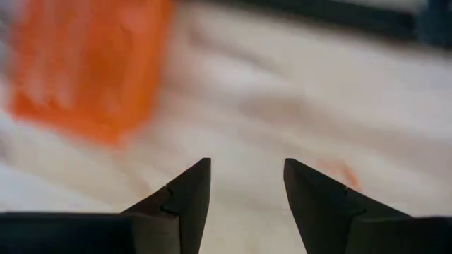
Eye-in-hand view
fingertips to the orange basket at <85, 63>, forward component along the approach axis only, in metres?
0.149 m

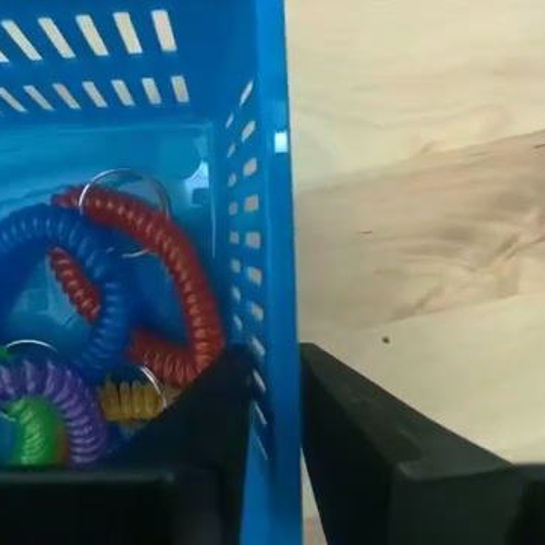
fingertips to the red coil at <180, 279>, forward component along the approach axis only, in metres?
0.029 m

